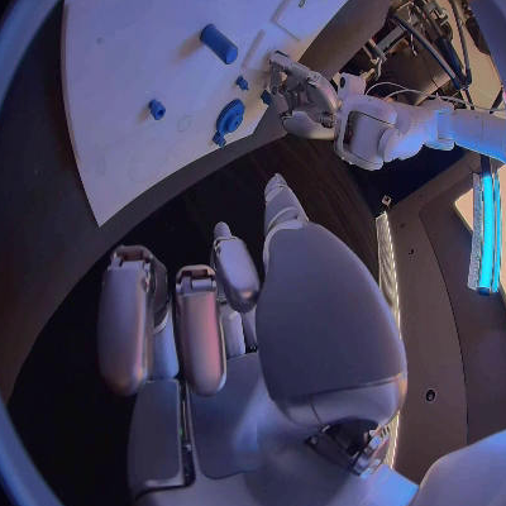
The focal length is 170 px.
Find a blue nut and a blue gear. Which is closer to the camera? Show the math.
Blue nut: at (157, 111), depth ≈ 11.3 cm
Blue gear: at (232, 115), depth ≈ 25.1 cm
Depths: 11.3 < 25.1
Answer: blue nut
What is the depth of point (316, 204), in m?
1.447
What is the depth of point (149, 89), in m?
0.100
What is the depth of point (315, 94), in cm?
20.9
